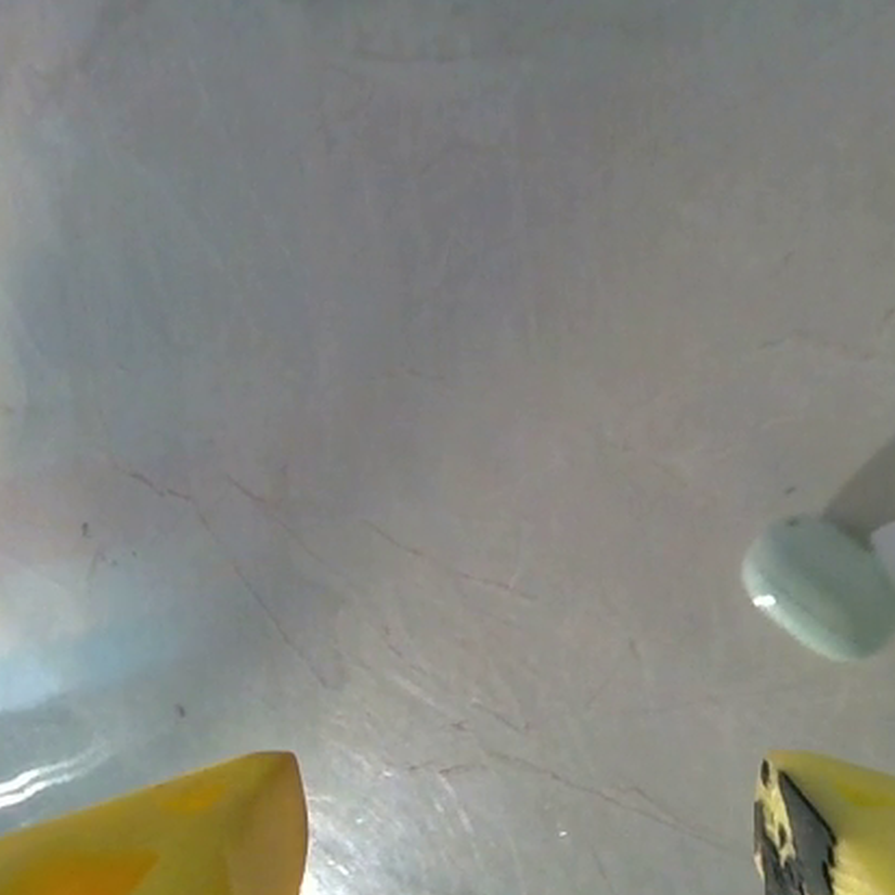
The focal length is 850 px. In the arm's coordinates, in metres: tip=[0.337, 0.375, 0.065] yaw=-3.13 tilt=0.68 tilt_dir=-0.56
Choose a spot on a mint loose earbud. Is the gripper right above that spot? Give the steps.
Mint loose earbud: pixel (824, 588)
Spot straight below the gripper: (709, 664)
Offset right in the picture ≈ 0.018 m
Offset up in the picture ≈ 0.015 m
Picture right, in the arm's axes = (cos(yaw), sin(yaw)) = (cos(-3.13), sin(-3.13)) = (-1.000, -0.012)
Picture up, in the arm's axes = (-sin(yaw), cos(yaw)) = (0.012, -1.000)
Move = offset right · picture right + offset up · picture up = 0.018 · (-1.000, -0.012) + 0.015 · (0.012, -1.000) = (-0.018, -0.015) m
Target = tip + move = (0.337, 0.375) + (-0.018, -0.015) = (0.319, 0.360) m
Distance to move = √((-0.018)² + (-0.015)²) = 0.023 m
Lined up (within 0.02 m)? 0.023 ≥ 0.02, so no
